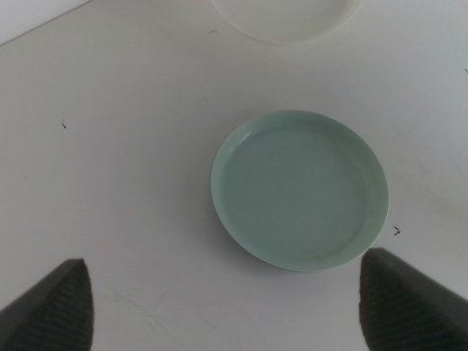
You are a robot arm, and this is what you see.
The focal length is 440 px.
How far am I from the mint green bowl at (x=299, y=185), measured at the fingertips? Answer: ~38.0 centimetres
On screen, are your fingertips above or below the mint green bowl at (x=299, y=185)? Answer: below
